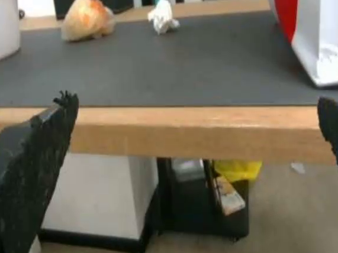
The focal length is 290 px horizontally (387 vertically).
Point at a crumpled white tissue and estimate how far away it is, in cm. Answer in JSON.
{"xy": [163, 18], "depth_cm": 49.3}
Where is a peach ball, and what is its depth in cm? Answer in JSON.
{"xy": [88, 24], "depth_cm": 51.1}
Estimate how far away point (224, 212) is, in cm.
120.0
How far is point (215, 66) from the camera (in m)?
0.33
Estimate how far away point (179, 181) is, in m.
1.39
